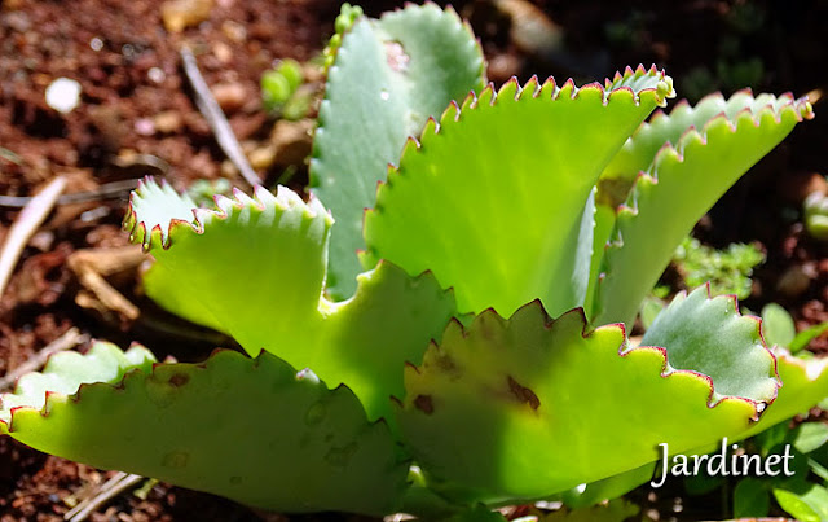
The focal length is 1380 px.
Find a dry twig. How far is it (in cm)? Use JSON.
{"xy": [216, 118], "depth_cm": 60.8}
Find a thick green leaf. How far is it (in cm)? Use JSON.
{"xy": [575, 399], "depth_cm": 35.5}
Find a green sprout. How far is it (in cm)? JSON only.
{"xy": [718, 266], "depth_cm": 52.6}
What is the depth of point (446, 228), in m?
0.395
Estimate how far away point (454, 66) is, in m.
0.442
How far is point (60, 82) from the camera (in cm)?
60.8
